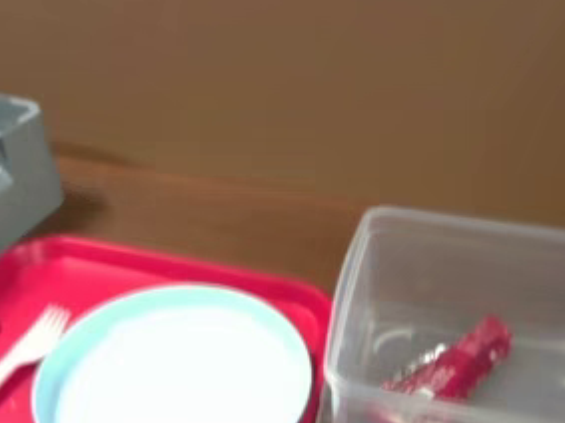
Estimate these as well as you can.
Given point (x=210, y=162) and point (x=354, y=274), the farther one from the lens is point (x=210, y=162).
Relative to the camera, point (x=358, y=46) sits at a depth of 23.8 inches.
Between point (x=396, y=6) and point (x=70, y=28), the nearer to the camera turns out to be point (x=396, y=6).
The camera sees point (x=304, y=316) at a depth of 20.4 inches.
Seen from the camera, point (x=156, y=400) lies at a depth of 17.5 inches.
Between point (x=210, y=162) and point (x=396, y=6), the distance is 10.4 inches.
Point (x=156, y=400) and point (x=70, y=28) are 16.5 inches apart.
